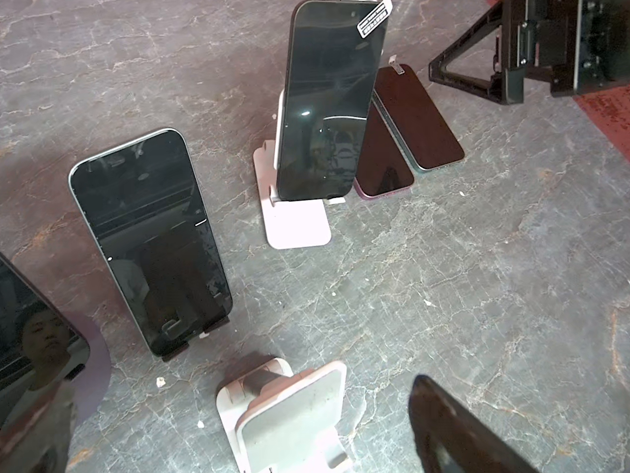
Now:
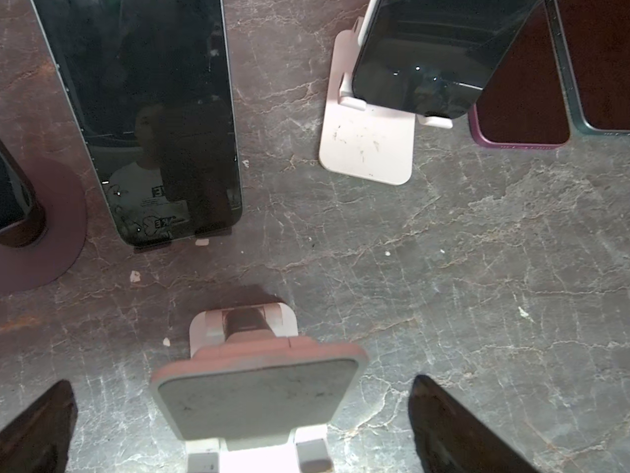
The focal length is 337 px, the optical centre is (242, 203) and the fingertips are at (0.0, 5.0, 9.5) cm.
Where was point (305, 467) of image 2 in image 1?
[331, 464]
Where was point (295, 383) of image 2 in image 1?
[313, 396]
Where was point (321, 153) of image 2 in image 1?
[268, 238]
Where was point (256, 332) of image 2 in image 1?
[276, 380]
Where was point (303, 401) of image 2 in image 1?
[320, 407]
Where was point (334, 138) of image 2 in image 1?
[274, 226]
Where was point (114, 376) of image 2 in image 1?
[168, 470]
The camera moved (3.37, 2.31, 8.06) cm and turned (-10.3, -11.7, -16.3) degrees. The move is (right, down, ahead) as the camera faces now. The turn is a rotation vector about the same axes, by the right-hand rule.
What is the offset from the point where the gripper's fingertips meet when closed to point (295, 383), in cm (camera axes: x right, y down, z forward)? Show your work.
Same point in image 1: (313, 396)
Lens distortion: small, but non-square pixels can throw off triangulation
Depth ≈ 10.5 cm
Right of the camera ≈ 1.7 cm
Down from the camera ≈ 5.2 cm
Offset = (right, down, depth) − fingertips = (1.7, 5.2, 10.5) − (0.0, 5.0, 9.5) = (1.7, 0.2, 1.0) cm
Between the fingers? maybe
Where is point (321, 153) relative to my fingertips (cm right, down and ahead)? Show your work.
Same point in image 1: (268, 238)
Lens distortion: small, but non-square pixels can throw off triangulation
Depth ≈ 23.7 cm
Right of the camera ≈ 5.6 cm
Down from the camera ≈ -3.3 cm
Offset = (right, down, depth) − fingertips = (5.6, -3.3, 23.7) − (0.0, 5.0, 9.5) = (5.6, -8.3, 14.2) cm
Between the fingers? no
